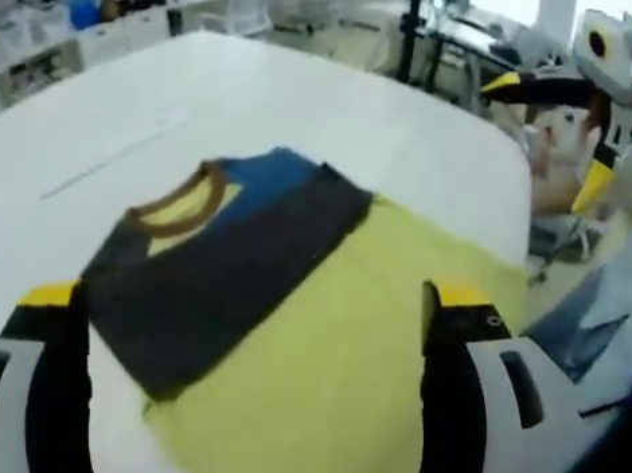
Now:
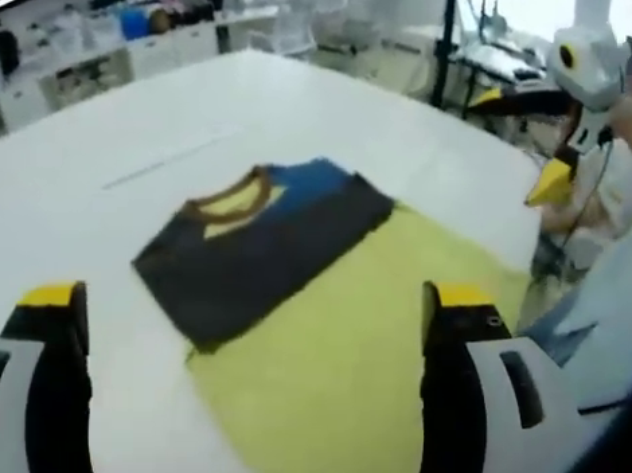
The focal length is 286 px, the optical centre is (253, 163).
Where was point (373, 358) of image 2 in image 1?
[363, 386]
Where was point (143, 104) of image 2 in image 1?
[86, 96]
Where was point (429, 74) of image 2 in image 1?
[391, 50]
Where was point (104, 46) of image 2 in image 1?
[53, 38]
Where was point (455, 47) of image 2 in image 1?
[422, 22]
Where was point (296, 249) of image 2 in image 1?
[260, 262]
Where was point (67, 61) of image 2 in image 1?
[17, 56]
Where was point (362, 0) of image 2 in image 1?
out of view
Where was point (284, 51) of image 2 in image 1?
[238, 32]
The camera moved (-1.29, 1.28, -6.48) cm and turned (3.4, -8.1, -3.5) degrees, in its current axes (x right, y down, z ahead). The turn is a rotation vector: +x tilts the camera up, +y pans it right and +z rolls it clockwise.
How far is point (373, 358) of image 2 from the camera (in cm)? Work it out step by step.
In image 1: (363, 386)
Lens distortion: too large to triangulate
Estimated depth ≈ 20.6 cm
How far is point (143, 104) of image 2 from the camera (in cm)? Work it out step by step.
In image 1: (86, 96)
Lens distortion: too large to triangulate
Estimated depth ≈ 77.6 cm
